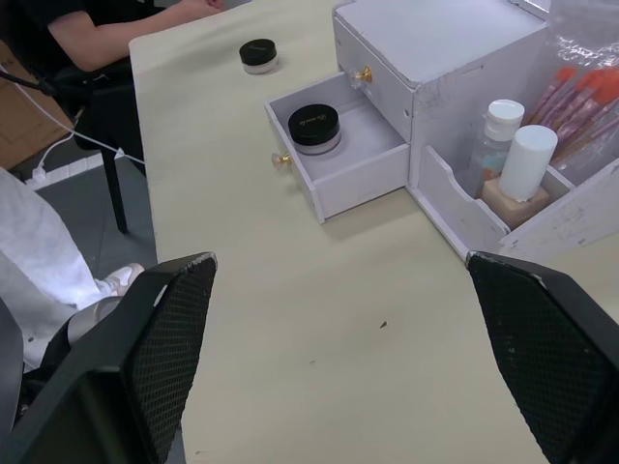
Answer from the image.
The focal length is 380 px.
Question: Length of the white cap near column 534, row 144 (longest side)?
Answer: My estimate is 4.7 cm.

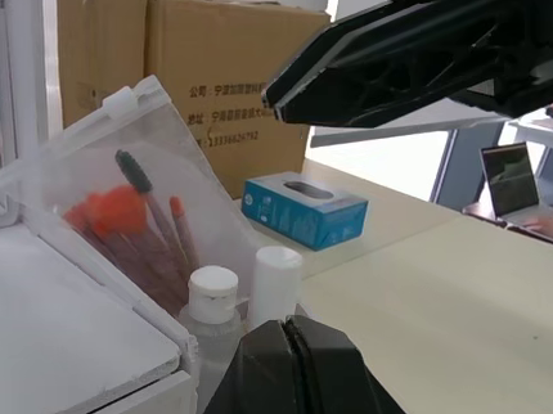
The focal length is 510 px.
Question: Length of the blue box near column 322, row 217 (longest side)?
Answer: My estimate is 14.4 cm.

